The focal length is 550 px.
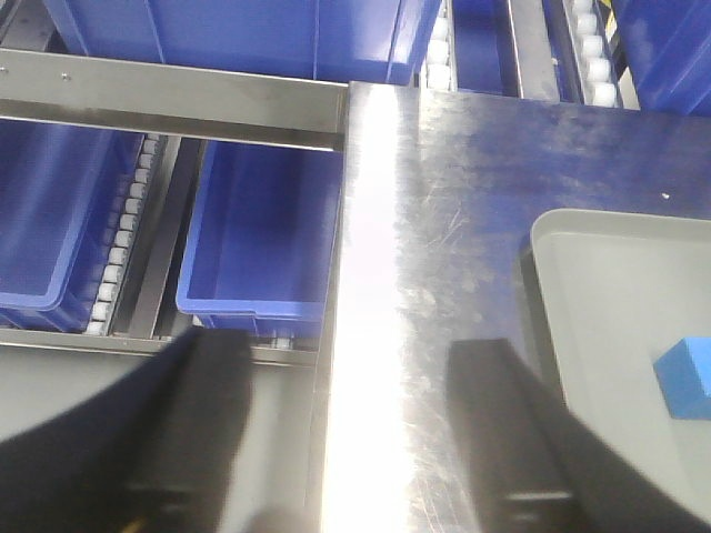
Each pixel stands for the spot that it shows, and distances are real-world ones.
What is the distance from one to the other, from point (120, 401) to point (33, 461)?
0.02 meters

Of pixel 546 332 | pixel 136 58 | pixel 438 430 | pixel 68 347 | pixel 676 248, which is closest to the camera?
pixel 438 430

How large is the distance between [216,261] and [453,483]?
709mm

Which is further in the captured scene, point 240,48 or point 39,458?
point 240,48

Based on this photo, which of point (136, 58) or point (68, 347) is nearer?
point (136, 58)

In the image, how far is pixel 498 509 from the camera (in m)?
0.08

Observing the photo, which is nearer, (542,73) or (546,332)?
(546,332)

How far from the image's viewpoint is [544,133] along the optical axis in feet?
1.51

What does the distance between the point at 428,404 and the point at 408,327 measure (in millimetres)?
49

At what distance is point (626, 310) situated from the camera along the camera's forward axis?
1.169ft

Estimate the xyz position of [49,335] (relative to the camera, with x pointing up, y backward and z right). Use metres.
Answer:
(-0.155, -0.894, -0.483)

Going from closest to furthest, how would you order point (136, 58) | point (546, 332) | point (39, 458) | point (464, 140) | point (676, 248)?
point (39, 458) < point (546, 332) < point (676, 248) < point (464, 140) < point (136, 58)

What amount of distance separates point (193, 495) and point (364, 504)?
0.743ft

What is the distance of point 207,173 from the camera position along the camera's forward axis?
879 millimetres

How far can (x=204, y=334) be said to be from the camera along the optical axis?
0.350 ft

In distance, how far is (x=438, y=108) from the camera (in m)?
0.47

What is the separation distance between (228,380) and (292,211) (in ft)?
3.14

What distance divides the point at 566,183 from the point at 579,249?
67mm

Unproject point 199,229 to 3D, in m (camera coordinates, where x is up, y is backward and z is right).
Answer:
(0.018, -0.828, -0.223)

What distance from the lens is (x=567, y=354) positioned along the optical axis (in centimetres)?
33.0

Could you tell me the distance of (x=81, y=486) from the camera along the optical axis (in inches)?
2.52

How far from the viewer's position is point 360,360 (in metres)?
0.33

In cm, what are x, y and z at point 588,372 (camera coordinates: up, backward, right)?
(-7.8, -32.8, 14.3)
